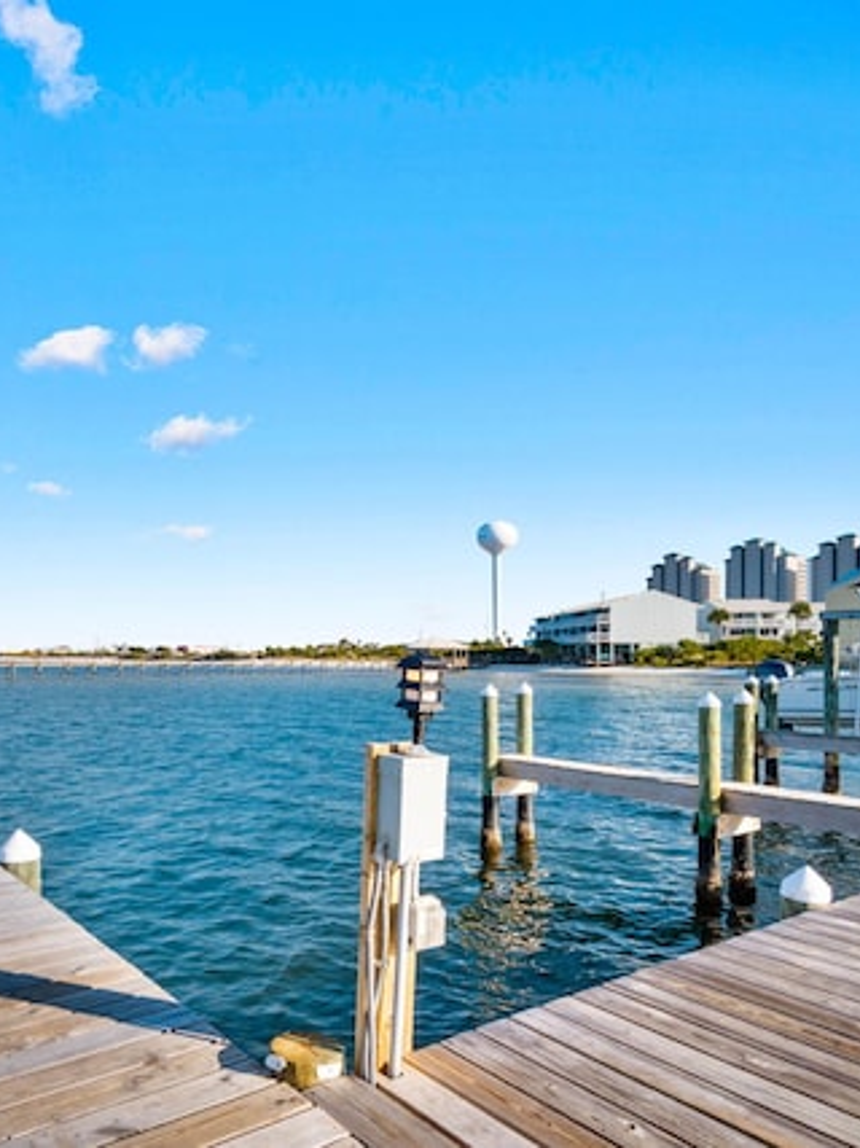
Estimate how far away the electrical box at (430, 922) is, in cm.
420.3
